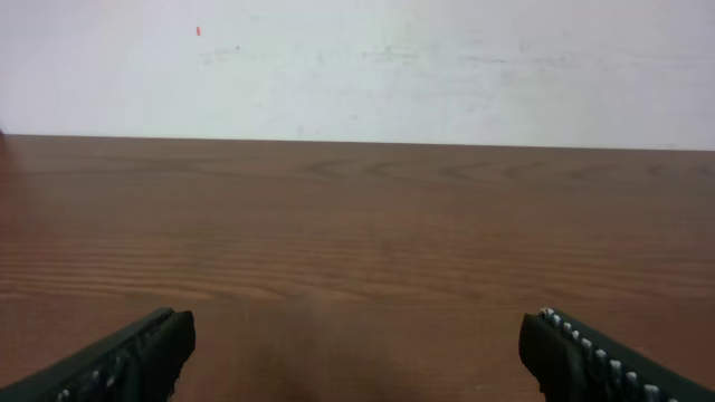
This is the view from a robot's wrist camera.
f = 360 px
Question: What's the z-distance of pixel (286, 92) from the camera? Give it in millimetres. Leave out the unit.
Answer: 566

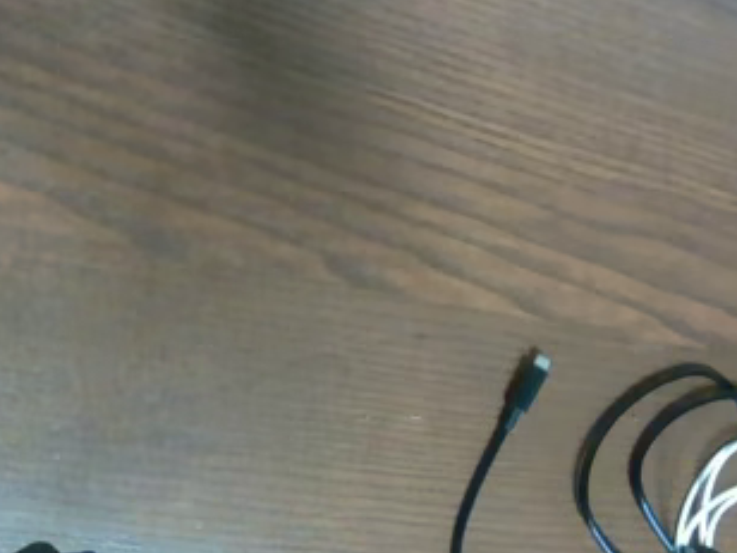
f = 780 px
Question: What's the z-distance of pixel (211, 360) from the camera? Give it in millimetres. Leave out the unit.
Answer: 307

